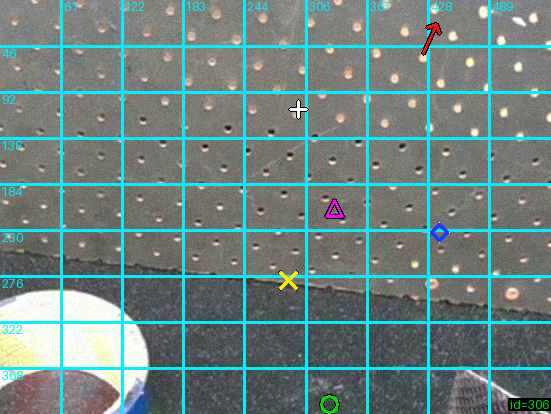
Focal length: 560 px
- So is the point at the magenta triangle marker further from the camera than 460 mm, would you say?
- no
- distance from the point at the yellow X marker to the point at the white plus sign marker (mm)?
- 116 mm
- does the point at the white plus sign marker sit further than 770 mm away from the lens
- no
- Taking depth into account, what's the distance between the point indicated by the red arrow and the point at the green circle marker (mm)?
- 209 mm
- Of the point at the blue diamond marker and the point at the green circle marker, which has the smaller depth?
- the point at the green circle marker
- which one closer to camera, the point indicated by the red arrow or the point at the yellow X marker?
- the point indicated by the red arrow
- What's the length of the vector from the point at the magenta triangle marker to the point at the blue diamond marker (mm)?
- 67 mm
